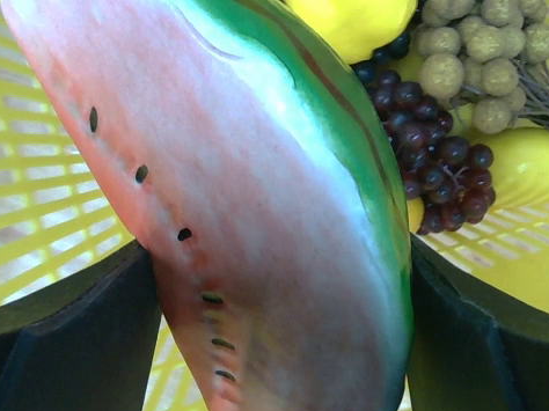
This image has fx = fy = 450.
Which of these is closer to the viewer: the spot at (92, 66) or the spot at (306, 402)?
the spot at (92, 66)
Which has the larger distance to the camera, the spot at (8, 137) or the spot at (221, 189)?
the spot at (8, 137)
How far back from the lens is the spot at (1, 227)?
approximately 0.233 m
